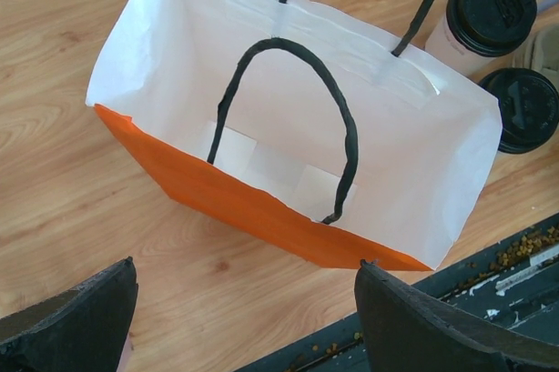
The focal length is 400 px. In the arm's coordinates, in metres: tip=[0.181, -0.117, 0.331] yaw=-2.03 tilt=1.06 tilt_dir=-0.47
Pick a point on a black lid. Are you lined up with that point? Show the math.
Black lid: pixel (524, 93)
Going straight down, the gripper lands at: (238, 281)
Error right in the picture ≈ 0.281 m
Error up in the picture ≈ 0.188 m
Picture right, in the arm's axes = (cos(yaw), sin(yaw)) = (cos(-2.03), sin(-2.03)) = (-0.443, -0.896)
Picture up, in the arm's axes = (-sin(yaw), cos(yaw)) = (0.896, -0.443)
Move = error right × picture right + error up × picture up = 0.281 × (-0.443, -0.896) + 0.188 × (0.896, -0.443) = (0.044, -0.335) m
Target = tip + move = (0.181, -0.117) + (0.044, -0.335) = (0.225, -0.452) m
Length of the move = √(0.044² + (-0.335)²) = 0.338 m
Lined up (within 0.02 m)? 0.338 ≥ 0.02, so no
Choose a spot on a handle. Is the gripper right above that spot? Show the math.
Handle: pixel (283, 45)
Going straight down, the gripper lands at: (238, 281)
Error right in the picture ≈ 0.027 m
Error up in the picture ≈ 0.158 m
Picture right, in the arm's axes = (cos(yaw), sin(yaw)) = (cos(-2.03), sin(-2.03)) = (-0.443, -0.896)
Picture up, in the arm's axes = (-sin(yaw), cos(yaw)) = (0.896, -0.443)
Move = error right × picture right + error up × picture up = 0.027 × (-0.443, -0.896) + 0.158 × (0.896, -0.443) = (0.130, -0.094) m
Target = tip + move = (0.181, -0.117) + (0.130, -0.094) = (0.311, -0.211) m
Length of the move = √(0.130² + (-0.094)²) = 0.160 m
Lined up (within 0.02 m)? 0.160 ≥ 0.02, so no
